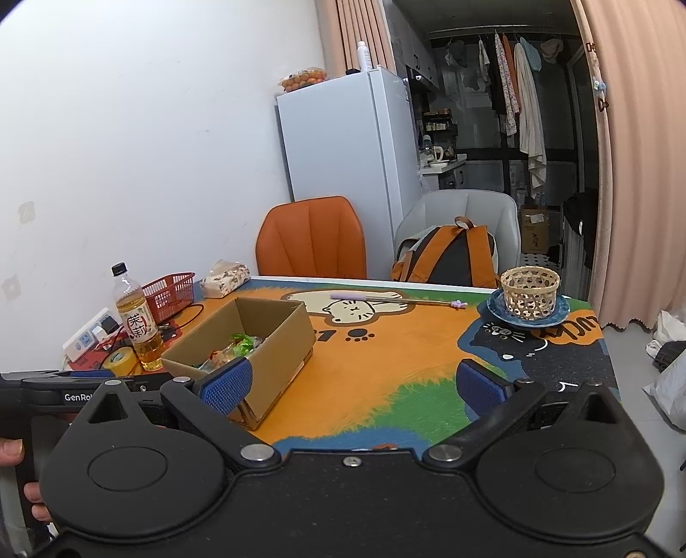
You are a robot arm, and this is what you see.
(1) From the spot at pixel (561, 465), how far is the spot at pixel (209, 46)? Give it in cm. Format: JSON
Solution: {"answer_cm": 149.5}
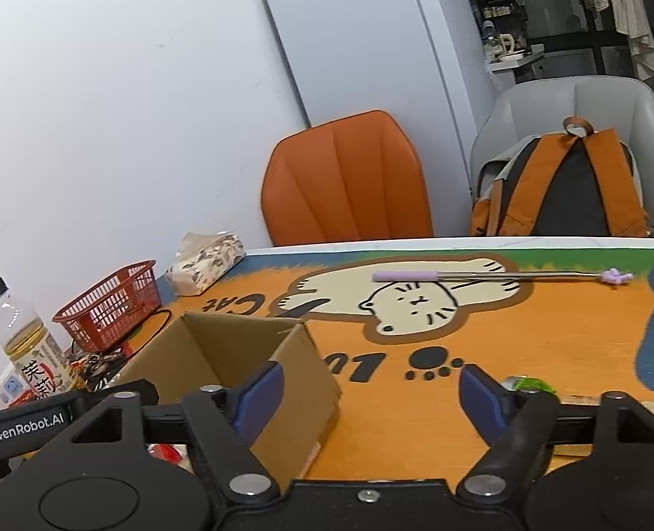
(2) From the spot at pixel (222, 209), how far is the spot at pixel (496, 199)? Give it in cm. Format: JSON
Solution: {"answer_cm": 70.0}
